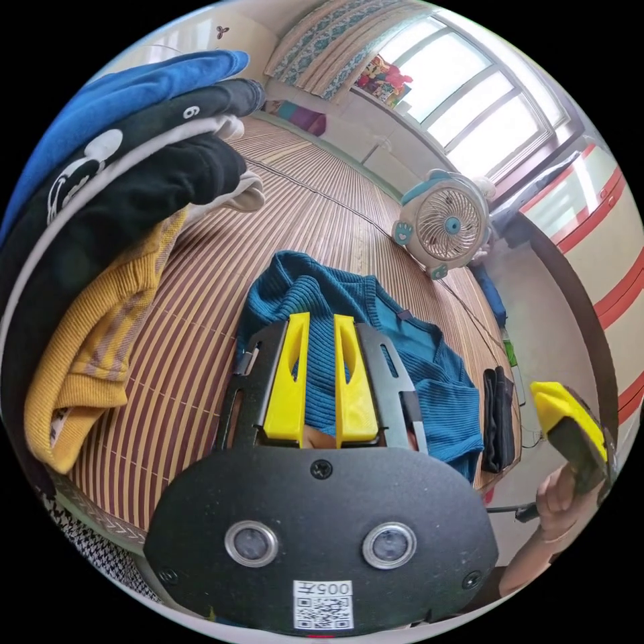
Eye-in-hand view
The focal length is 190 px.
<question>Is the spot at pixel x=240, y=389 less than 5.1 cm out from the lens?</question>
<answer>nope</answer>
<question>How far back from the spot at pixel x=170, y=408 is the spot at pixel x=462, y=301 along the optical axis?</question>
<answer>55.7 cm.</answer>
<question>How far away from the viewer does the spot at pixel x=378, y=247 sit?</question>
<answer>I'd say 43.4 cm.</answer>
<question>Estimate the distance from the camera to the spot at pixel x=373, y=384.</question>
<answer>The depth is 7.9 cm.</answer>
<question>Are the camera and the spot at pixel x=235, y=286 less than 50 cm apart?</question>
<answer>yep</answer>
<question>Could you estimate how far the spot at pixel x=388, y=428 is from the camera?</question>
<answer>6.3 cm from the camera.</answer>
